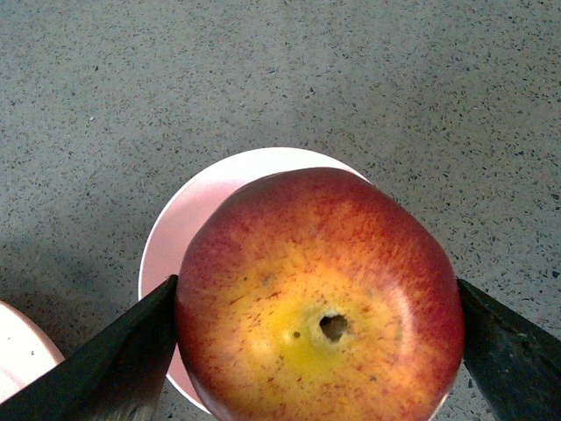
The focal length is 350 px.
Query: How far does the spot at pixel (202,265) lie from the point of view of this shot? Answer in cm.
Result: Estimated at 8.0 centimetres.
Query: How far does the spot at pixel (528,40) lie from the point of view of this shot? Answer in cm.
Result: Estimated at 22.4 centimetres.
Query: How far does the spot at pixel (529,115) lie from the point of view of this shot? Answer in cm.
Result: Estimated at 20.7 centimetres.
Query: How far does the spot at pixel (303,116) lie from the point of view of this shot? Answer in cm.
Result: Estimated at 22.4 centimetres.
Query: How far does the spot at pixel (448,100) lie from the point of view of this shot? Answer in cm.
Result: Estimated at 21.6 centimetres.
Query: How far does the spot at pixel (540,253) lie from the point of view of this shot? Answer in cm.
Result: Estimated at 18.2 centimetres.
